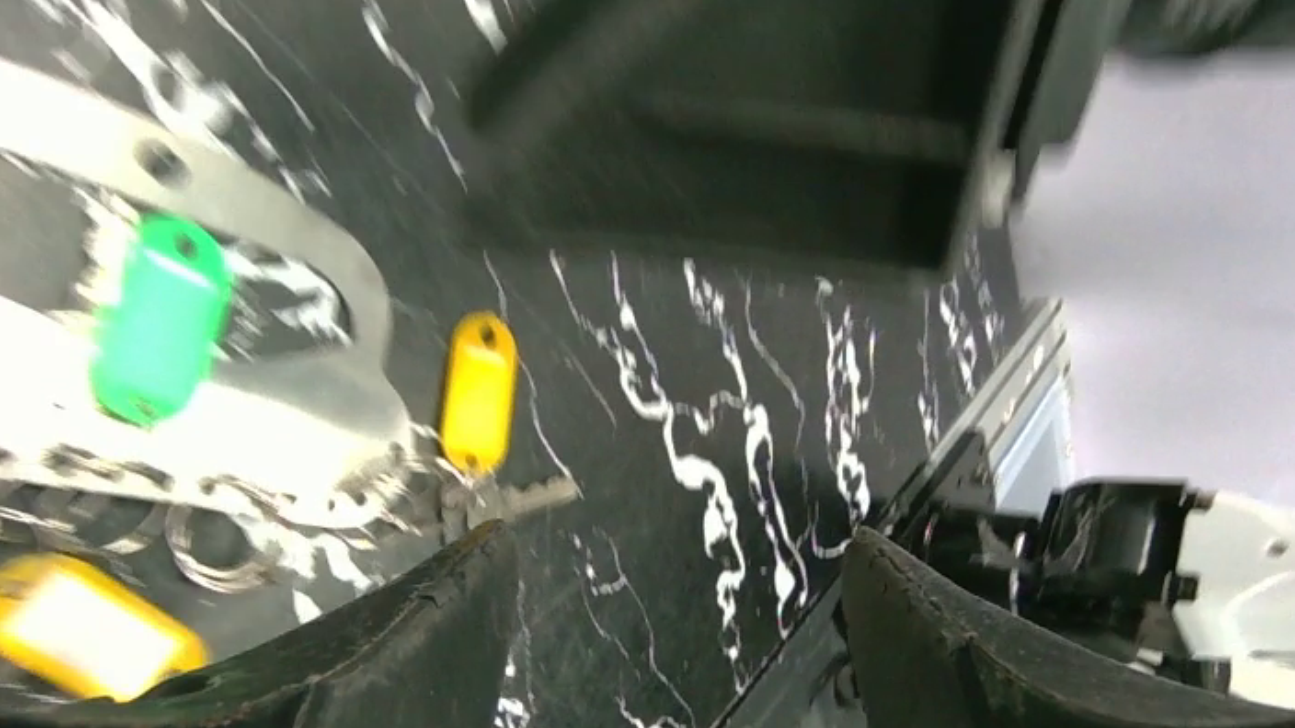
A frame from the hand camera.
Operator: Laying a cloth over one half of the frame, right or left, which half leaves the small yellow tag located at (61, 618) covered?
Robot: left
Operator: To drag the small yellow tag located at (61, 618) toward the centre of the photo, which way should it be pulled, right or left?
Robot: right
Operator: To centre the green key located at (164, 322), which direction would be counterproductive to pan, right or left?
Robot: right
